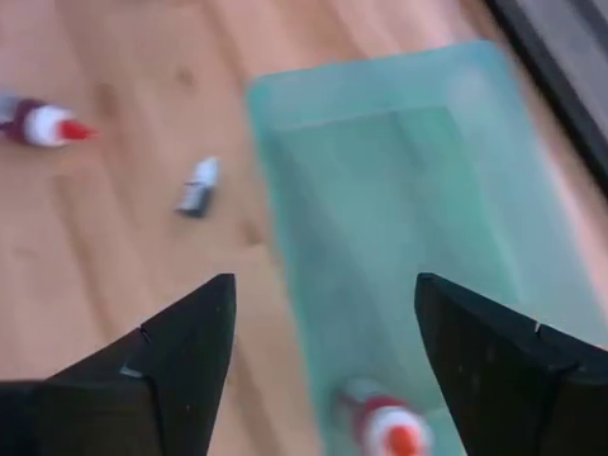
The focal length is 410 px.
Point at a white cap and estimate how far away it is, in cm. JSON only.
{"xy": [380, 426], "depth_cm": 19.6}
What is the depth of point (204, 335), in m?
0.080
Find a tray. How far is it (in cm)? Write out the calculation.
Location: (424, 215)
Opposite edges: (288, 283), (569, 219)
Apparent span = sqrt((569 - 288)^2 + (283 - 219)^2) = 288 px
Actual span: about 23.8 cm
Depth = focal length * actual span / apparent span = 410 * 23.8 / 288 = 33.9 cm
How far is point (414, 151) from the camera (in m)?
0.343
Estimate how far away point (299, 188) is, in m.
0.329
